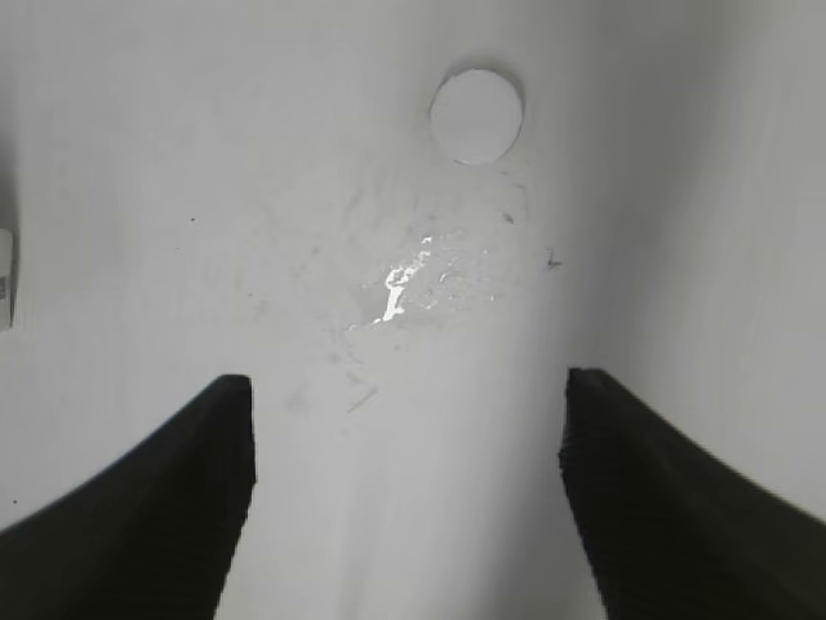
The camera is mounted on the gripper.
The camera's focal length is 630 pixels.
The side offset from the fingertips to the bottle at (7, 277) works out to 0.198 m to the left.
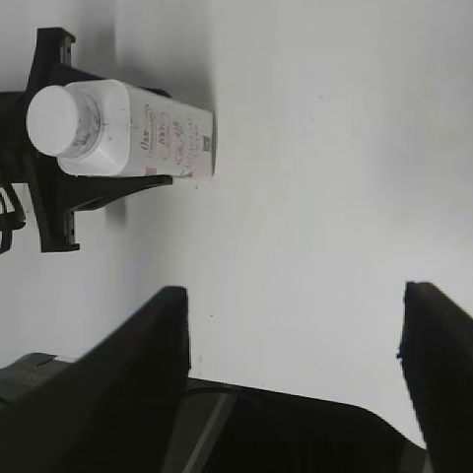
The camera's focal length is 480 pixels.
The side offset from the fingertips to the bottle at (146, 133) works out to 0.087 m to the left.
